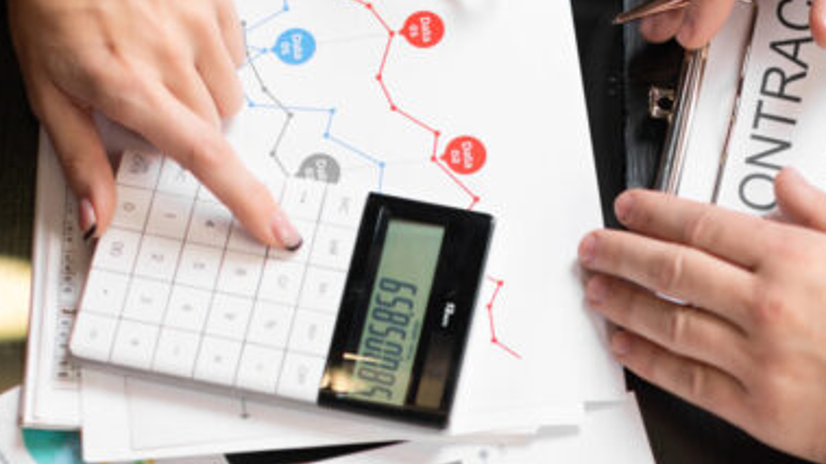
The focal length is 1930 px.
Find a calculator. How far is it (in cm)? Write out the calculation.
Position in the image: (282, 299)
Edges: (90, 273), (474, 308)
Size in the image = sqrt((474 - 90)**2 + (308 - 273)**2) = 386 px
True size ~ 15.8 cm
Distance = focal length * true size / size in the image = 1930 * 15.8 / 386 = 79.0 cm
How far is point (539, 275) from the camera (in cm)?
80.9
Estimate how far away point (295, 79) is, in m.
0.815
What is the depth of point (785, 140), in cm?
81.0
